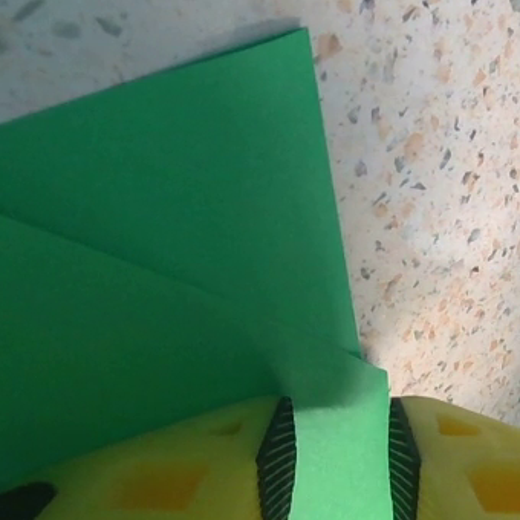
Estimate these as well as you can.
By how much, and which way, is the green paper at (188, 173) off to the side of the gripper in metres? Return JSON. Count right as positive. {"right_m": -0.018}
